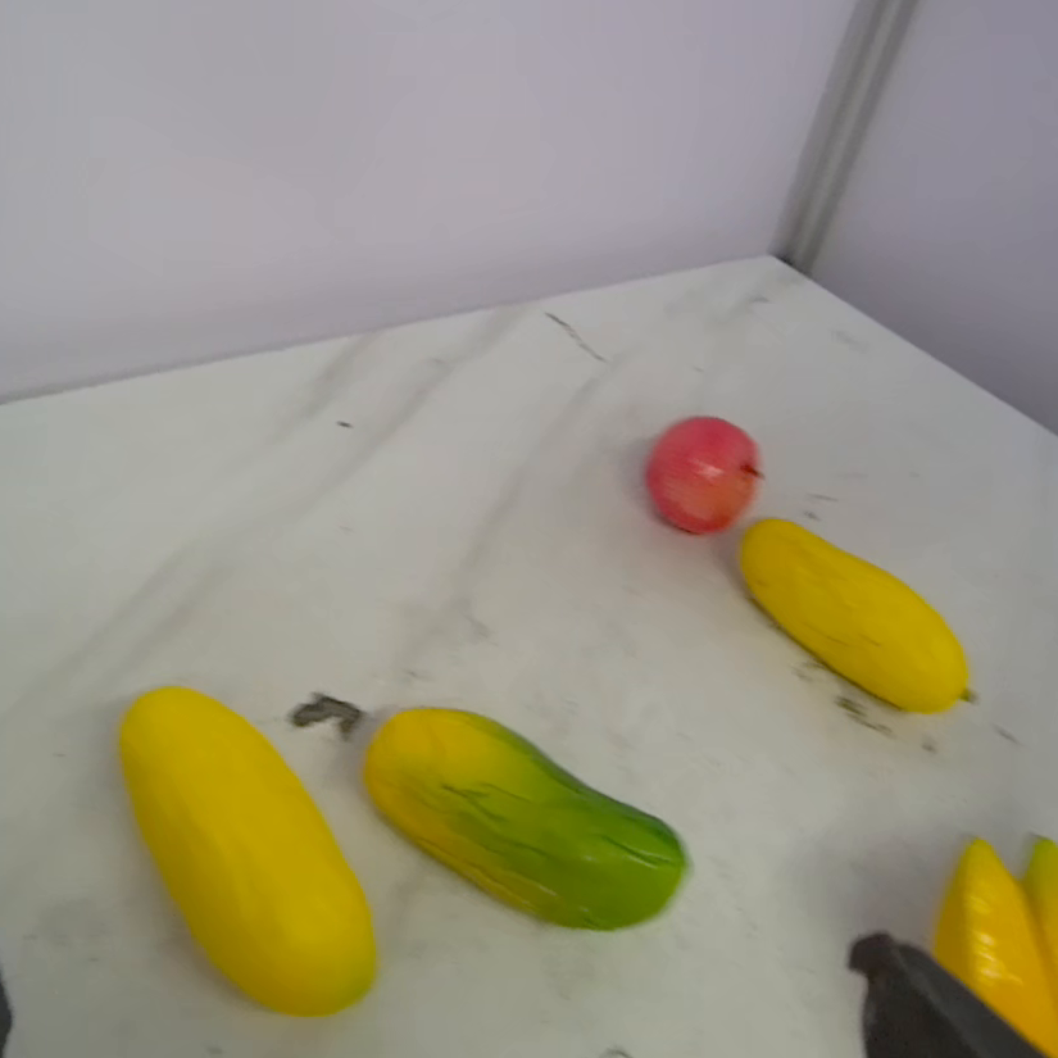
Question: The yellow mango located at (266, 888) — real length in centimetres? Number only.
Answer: 11.8

